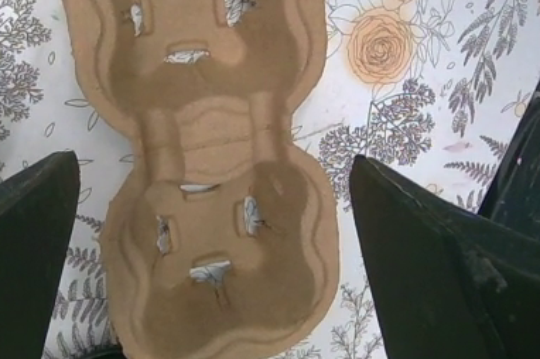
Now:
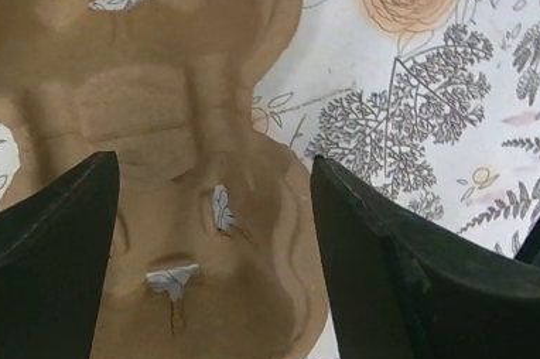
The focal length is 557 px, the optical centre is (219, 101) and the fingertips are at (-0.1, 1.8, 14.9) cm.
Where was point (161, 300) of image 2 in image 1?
[205, 287]
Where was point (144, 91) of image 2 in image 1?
[224, 114]
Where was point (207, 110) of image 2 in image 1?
[257, 131]
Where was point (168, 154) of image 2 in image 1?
[236, 159]
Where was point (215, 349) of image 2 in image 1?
[255, 318]
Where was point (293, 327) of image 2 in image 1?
[313, 296]
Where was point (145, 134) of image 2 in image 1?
[222, 145]
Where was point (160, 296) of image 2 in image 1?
[203, 284]
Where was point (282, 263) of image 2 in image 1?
[306, 243]
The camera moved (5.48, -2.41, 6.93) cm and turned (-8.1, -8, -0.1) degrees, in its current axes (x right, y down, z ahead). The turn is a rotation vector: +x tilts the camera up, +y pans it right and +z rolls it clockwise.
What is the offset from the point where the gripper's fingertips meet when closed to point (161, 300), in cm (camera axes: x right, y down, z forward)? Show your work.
In image 1: (205, 287)
Lens distortion: small
Without the rotation = (205, 287) rotated by (8.1, 8, 0.1) degrees = (282, 204)
Shift in x = 282 − 161 = 121 px
Pixels from centre = 282 − 219 = 63 px
Depth = (focal length × move right − pixels from centre × move ahead) / shift = (557 × 5.48 − 63 × 6.93) / 121 = (3052.36 − 436.59) / 121 = 2615.77 / 121 = 21.6 cm
Right of the camera = (x − centre x) × depth / focal length = (161 − 219) × 21.6 / 557 = -2.2 cm
Down from the camera = (y − centre y) × depth / focal length = (300 − 101) × 21.6 / 557 = 7.7 cm
From the fingertips = (right, down, depth) − fingertips = (-2.2, 7.7, 21.6) − (-0.1, 1.8, 14.9) = (-2.1, 5.9, 6.7) cm
Between the fingers? no
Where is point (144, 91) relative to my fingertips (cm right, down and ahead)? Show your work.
In image 1: (224, 114)
Lens distortion: small
Without the rotation = (224, 114) rotated by (8.1, 8, 0.1) degrees = (303, 35)
Shift in x = 303 − 144 = 159 px
Pixels from centre = 303 − 219 = 84 px
Depth = (focal length × move right − pixels from centre × move ahead) / shift = (557 × 5.48 − 84 × 6.93) / 159 = (3052.36 − 582.12) / 159 = 2470.24 / 159 = 15.5 cm
Right of the camera = (x − centre x) × depth / focal length = (144 − 219) × 15.5 / 557 = -2.1 cm
Down from the camera = (y − centre y) × depth / focal length = (91 − 101) × 15.5 / 557 = -0.3 cm
From the fingertips = (right, down, depth) − fingertips = (-2.1, -0.3, 15.5) − (-0.1, 1.8, 14.9) = (-2.0, -2.1, 0.6) cm
Between the fingers? no
